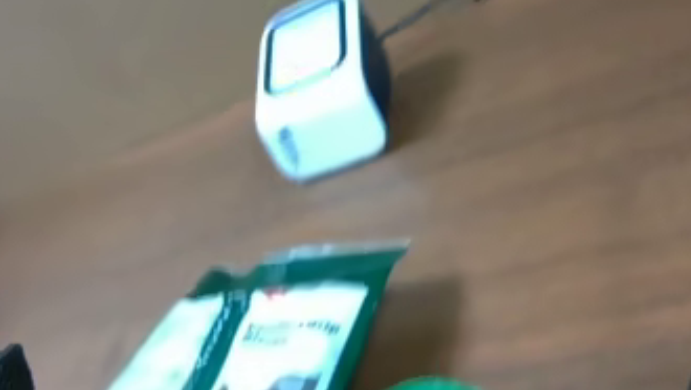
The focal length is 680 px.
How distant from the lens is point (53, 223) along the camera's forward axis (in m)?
0.730

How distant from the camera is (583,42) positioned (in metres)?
0.450

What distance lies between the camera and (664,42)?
0.403m

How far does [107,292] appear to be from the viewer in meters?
0.543

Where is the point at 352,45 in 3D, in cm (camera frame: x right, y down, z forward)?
(0.6, -10.6, 47.3)

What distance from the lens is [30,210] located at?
31.67 inches

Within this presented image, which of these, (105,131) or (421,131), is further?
(105,131)

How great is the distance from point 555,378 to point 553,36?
0.918 feet

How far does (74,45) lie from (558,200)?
1.819 feet

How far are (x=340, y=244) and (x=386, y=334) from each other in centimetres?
9.1

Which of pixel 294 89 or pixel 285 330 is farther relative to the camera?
pixel 294 89

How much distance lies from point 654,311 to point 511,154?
14.6 cm

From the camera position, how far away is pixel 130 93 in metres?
0.735

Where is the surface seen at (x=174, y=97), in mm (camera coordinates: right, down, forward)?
(-182, -105, 726)

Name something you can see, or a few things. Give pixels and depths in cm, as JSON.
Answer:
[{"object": "packet", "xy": [241, 378], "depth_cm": 30.5}]

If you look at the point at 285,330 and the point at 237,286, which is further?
the point at 237,286

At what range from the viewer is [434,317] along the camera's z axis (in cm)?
33.9

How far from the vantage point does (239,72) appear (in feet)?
2.259
